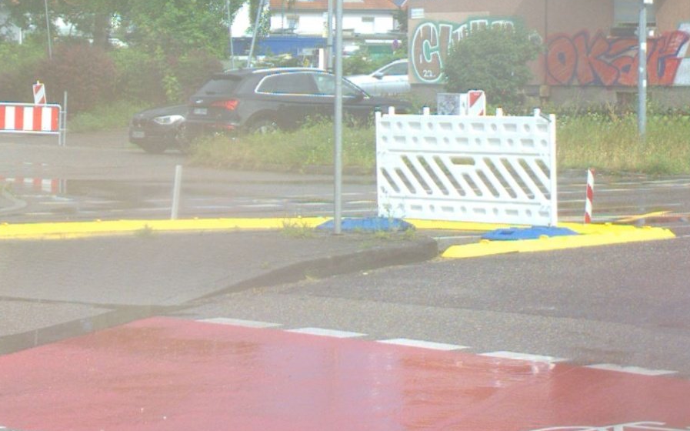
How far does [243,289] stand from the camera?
16985 mm

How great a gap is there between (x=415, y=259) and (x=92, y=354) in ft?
19.9

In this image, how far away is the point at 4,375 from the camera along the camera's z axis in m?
13.0

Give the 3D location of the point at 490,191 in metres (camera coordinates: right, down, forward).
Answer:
(1.29, -0.22, 23.55)

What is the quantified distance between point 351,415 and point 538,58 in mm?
45492

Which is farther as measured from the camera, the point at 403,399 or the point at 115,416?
the point at 403,399

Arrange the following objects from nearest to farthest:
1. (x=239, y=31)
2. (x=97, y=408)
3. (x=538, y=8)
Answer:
1. (x=97, y=408)
2. (x=538, y=8)
3. (x=239, y=31)

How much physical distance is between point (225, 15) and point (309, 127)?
94.0 ft

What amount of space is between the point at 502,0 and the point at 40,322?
1893 inches

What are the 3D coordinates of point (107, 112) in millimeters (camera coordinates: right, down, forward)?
(-5998, -2567, 66255)

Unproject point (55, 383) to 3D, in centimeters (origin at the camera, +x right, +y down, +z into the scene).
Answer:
(-137, 79, 1248)

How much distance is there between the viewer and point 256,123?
153ft

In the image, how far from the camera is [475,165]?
77.6 feet

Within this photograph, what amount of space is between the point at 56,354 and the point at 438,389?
2282 millimetres

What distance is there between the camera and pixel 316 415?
447 inches

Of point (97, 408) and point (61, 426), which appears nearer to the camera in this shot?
point (61, 426)

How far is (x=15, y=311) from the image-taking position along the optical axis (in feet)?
52.3

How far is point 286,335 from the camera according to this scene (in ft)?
48.5

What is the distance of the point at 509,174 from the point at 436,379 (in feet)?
34.9

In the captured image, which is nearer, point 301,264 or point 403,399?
point 403,399

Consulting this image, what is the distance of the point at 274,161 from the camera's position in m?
42.0

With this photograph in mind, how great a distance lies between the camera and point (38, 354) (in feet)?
44.3

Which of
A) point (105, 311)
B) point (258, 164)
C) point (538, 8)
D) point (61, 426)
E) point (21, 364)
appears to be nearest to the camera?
point (61, 426)
